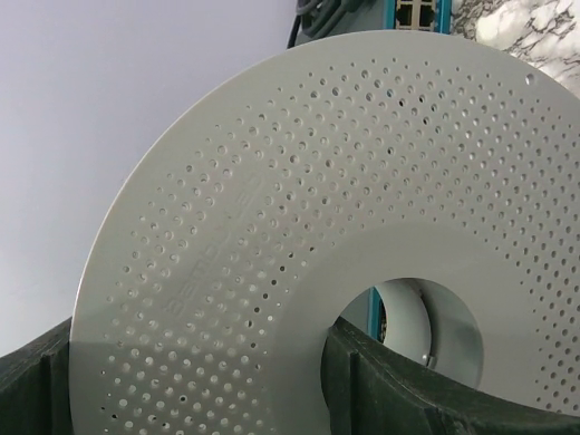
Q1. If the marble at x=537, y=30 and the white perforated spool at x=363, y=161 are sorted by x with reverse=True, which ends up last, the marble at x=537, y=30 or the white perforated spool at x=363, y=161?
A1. The white perforated spool

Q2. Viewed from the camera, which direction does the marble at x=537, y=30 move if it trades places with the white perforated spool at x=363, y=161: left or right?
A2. Left

